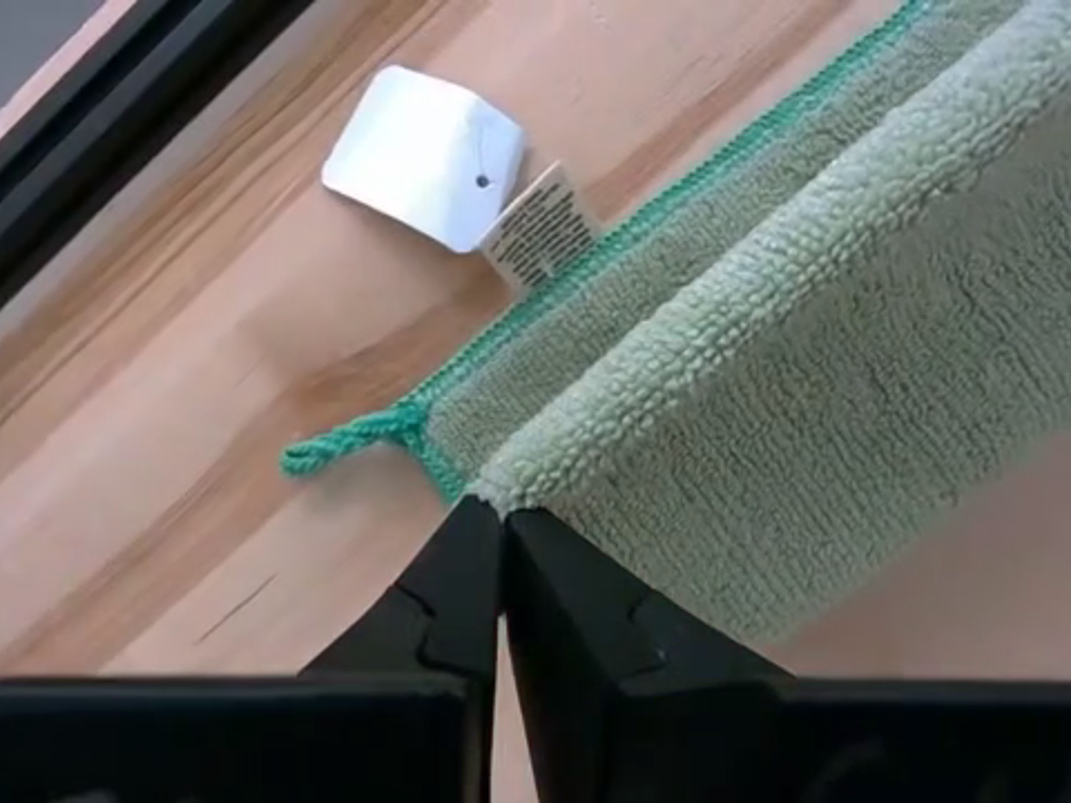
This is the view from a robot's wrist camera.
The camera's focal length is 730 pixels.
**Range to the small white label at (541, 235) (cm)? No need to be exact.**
16 cm

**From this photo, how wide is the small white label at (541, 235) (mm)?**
24 mm

